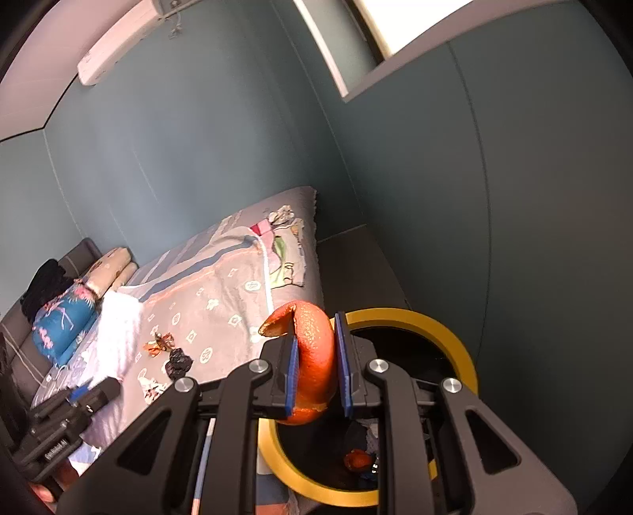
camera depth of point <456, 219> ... 32.1 centimeters
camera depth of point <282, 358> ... 8.4 centimeters
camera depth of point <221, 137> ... 148.0 centimeters
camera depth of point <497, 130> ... 15.0 centimeters
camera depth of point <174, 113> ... 133.8 centimeters
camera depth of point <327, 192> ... 172.6 centimeters
